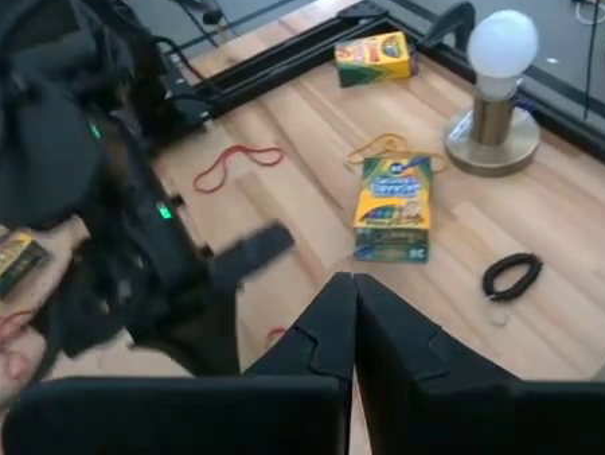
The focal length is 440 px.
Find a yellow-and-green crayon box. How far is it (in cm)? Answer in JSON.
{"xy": [377, 58], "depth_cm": 58.6}
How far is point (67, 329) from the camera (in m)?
0.23
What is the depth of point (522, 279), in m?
0.37
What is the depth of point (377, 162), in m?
0.47
